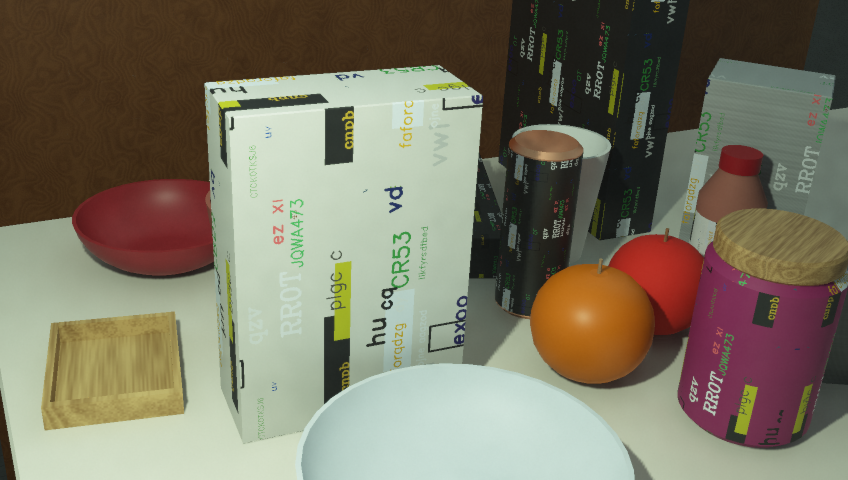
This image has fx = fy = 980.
[request] Check whether the distance from the camera to the bowl at (148,226) exceeds 170 cm. True or false?
[reply] False.
[request] Measure point (641,53) to the box at (337,233), straight line. Use cm.
[reply] About 36.0 cm.
[request] What's the depth of point (275,262) in this frame? Use cm.
[reply] About 54.1 cm.
[request] If I drew a straight line from the tray at (112,371) to the can at (536,215), how long would it be? Use cm.
[reply] About 30.6 cm.
